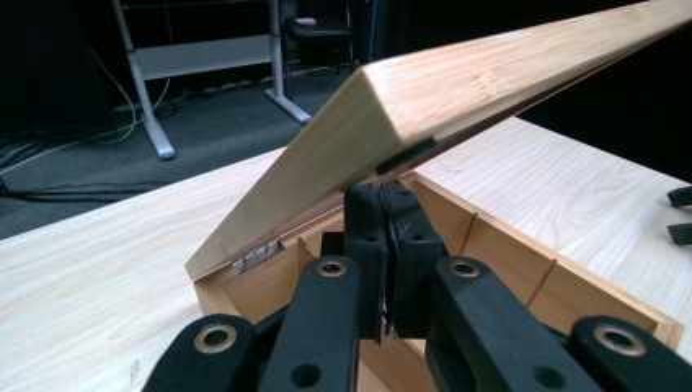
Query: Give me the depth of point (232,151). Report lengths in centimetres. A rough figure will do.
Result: 173 centimetres or so.
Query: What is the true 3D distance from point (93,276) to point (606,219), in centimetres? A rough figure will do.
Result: They're about 56 centimetres apart.
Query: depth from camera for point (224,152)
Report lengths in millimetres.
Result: Approximately 1714 millimetres.
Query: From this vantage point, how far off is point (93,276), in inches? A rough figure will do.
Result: Roughly 13 inches.
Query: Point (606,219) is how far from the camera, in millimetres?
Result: Approximately 428 millimetres.
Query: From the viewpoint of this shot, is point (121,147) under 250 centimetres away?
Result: yes
